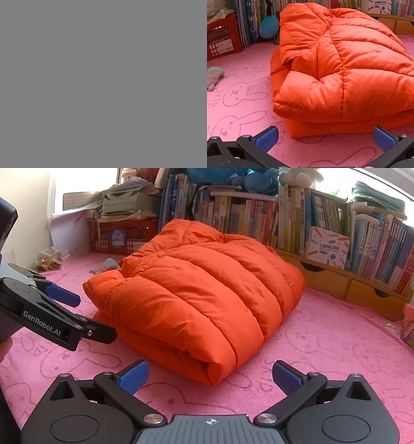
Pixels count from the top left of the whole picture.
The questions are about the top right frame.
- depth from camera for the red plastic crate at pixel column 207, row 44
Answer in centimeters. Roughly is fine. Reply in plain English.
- The estimated depth of the red plastic crate at pixel column 207, row 44 from the camera is 42 centimeters.
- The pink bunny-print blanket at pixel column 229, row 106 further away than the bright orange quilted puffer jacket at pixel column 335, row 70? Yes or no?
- yes
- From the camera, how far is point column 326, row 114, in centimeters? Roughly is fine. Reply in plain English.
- The camera sees point column 326, row 114 at a depth of 14 centimeters.
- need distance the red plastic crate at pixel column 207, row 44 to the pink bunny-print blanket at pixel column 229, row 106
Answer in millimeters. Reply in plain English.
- As the crow flies, the red plastic crate at pixel column 207, row 44 to the pink bunny-print blanket at pixel column 229, row 106 is 347 millimeters.
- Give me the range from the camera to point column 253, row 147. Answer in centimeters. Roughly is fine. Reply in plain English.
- The distance between the lens and point column 253, row 147 is 8 centimeters.
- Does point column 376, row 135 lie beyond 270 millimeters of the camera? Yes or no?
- no
